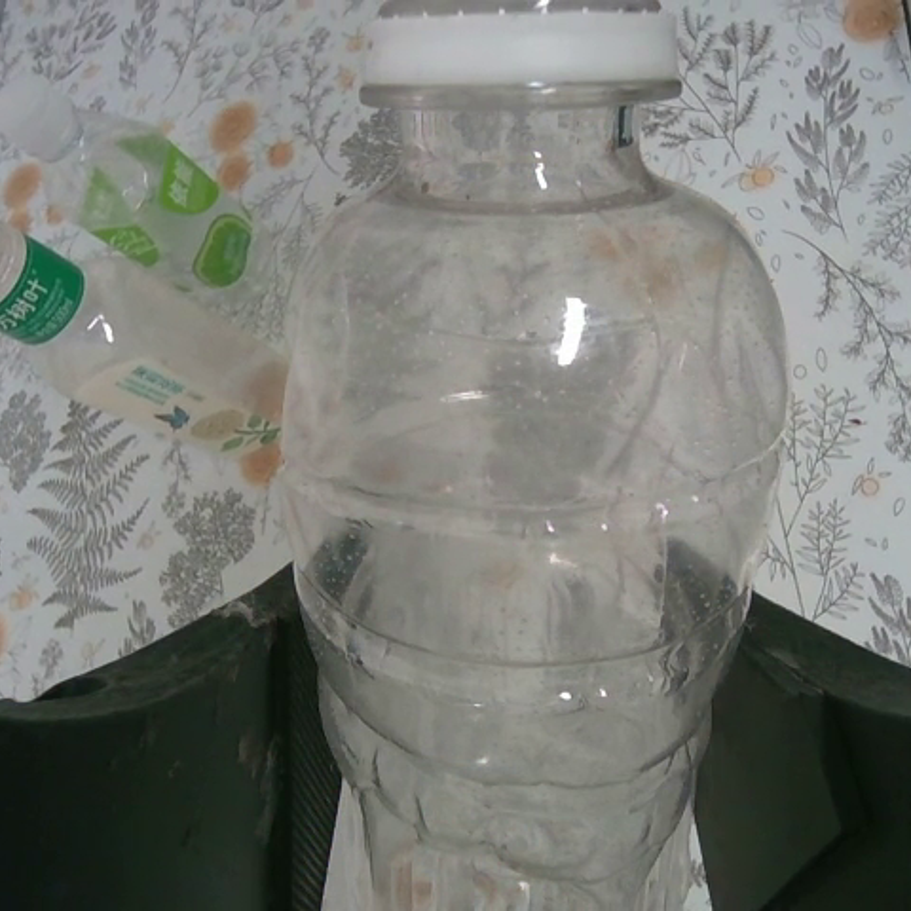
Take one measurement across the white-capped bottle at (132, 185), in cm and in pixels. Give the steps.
True size ≈ 6.5 cm
Edge pixels: (99, 238), (164, 137)
Size in the image = sqrt((164 - 99)^2 + (238 - 137)^2) = 120 px
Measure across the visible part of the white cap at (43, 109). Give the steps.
True size ≈ 3.4 cm
Edge pixels: (11, 142), (62, 91)
Size in the image = sqrt((62 - 11)^2 + (142 - 91)^2) = 72 px
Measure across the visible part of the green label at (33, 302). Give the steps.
True size ≈ 3.8 cm
Edge pixels: (12, 336), (61, 257)
Size in the image = sqrt((61 - 12)^2 + (336 - 257)^2) = 93 px
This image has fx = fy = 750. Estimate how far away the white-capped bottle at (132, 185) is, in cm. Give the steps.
Depth = focal length * true size / size in the image = 750 * 6.5 / 120 = 40.6 cm
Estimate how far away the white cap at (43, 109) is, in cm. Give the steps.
Depth = focal length * true size / size in the image = 750 * 3.4 / 72 = 35.4 cm
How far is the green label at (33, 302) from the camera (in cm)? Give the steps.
Depth = focal length * true size / size in the image = 750 * 3.8 / 93 = 30.6 cm
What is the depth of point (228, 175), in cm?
51.4
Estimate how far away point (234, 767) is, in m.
0.080
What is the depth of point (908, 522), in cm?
32.2
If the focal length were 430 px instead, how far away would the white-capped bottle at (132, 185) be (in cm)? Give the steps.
Depth = focal length * true size / size in the image = 430 * 6.5 / 120 = 23.3 cm
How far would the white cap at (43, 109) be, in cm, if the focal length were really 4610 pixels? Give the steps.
Depth = focal length * true size / size in the image = 4610 * 3.4 / 72 = 217.7 cm
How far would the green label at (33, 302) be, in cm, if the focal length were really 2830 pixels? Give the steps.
Depth = focal length * true size / size in the image = 2830 * 3.8 / 93 = 115.6 cm
